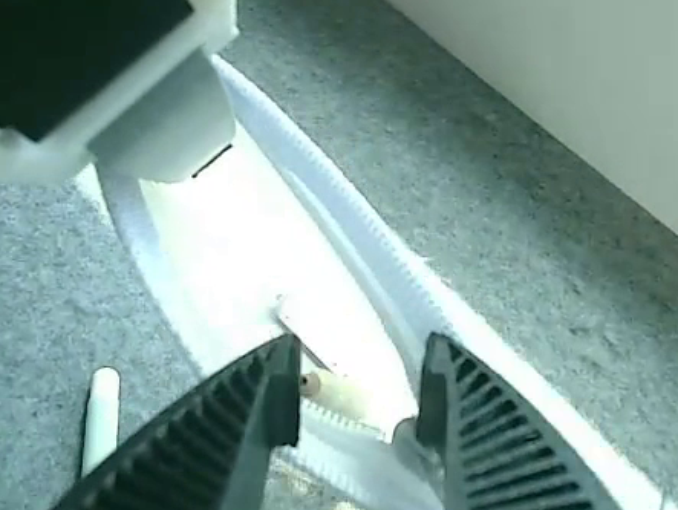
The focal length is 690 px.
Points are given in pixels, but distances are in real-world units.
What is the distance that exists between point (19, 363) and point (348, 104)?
233 millimetres

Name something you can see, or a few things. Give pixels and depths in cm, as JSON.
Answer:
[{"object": "pale wall", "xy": [576, 43], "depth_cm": 45.7}]

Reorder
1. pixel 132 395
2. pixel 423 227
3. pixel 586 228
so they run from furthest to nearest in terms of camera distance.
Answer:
pixel 586 228, pixel 423 227, pixel 132 395

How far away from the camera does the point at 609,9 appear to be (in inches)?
16.95

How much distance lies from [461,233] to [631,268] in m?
0.10

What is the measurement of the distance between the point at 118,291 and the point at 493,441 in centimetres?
23.3

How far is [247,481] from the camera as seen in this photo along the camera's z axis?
0.340 ft

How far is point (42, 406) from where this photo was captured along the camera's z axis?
10.37 inches

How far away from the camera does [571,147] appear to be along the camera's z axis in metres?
0.44

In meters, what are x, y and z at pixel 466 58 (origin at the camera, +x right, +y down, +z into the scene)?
(0.088, -0.136, 0.473)

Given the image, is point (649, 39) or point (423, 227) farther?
point (649, 39)

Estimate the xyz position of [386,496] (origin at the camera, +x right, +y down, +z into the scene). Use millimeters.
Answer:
(8, 41, 120)

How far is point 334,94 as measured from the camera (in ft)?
1.36

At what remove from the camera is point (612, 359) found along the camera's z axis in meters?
0.35

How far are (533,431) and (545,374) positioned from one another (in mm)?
244

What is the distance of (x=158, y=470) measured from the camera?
93mm

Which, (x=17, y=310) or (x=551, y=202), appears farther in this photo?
(x=551, y=202)

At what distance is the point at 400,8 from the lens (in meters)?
0.49
